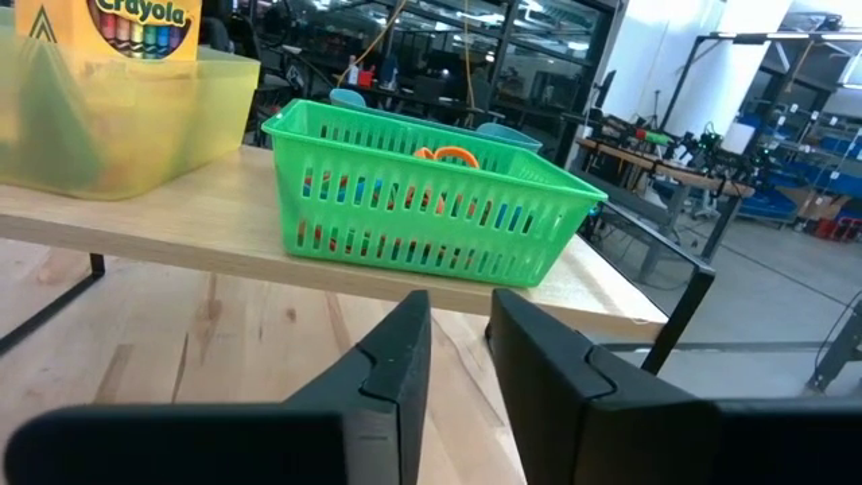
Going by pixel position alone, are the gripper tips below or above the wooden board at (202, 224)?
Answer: The gripper tips appear below the wooden board at (202, 224) in the camera image.
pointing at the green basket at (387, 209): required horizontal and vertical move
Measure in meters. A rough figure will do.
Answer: Slide 0.03 m left and 0.00 m up.
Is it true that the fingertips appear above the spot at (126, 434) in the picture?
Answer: Yes.
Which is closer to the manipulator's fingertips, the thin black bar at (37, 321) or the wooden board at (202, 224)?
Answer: Go with the wooden board.
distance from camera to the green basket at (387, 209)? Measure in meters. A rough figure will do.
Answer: I'd say 0.19 m.
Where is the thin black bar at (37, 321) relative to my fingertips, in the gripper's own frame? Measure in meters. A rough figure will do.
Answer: The gripper should go 0.30 m left, 0.12 m down and 0.19 m forward.
